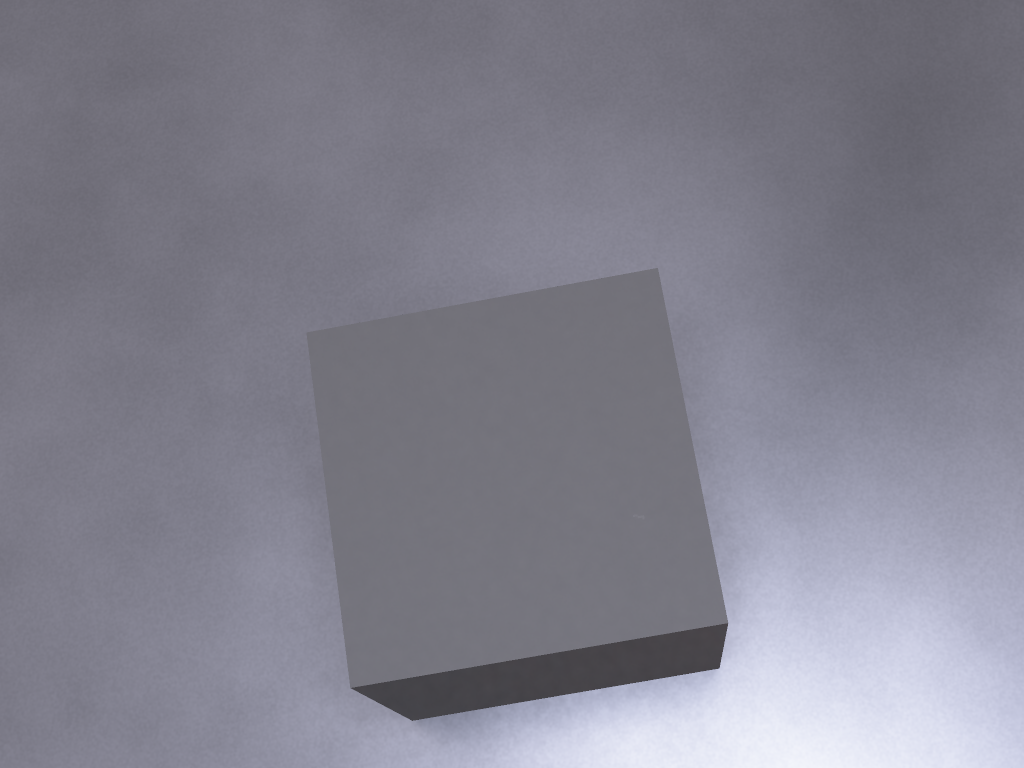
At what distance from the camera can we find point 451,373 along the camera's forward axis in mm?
266

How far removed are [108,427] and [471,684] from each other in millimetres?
109

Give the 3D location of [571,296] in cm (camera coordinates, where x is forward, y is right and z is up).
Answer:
(26.8, 1.0, 1.5)

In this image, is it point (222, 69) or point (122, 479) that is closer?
point (122, 479)

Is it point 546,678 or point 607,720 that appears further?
point 607,720

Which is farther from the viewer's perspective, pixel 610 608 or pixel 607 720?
pixel 607 720

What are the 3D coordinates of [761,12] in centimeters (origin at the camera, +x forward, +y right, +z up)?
(34.7, 5.5, 8.2)

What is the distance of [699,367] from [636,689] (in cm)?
6.7

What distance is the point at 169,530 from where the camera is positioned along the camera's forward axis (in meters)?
0.327

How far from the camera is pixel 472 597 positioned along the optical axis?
10.02 inches

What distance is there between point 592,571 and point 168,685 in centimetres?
10.8

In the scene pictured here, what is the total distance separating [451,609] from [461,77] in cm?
14.2

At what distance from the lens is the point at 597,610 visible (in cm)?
25.2

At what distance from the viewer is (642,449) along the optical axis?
25.9 centimetres

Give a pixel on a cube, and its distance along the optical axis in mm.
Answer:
(515, 499), 258 mm

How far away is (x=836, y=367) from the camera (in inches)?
12.69

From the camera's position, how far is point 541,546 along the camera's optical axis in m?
0.256

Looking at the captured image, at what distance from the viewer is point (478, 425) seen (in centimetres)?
26.3
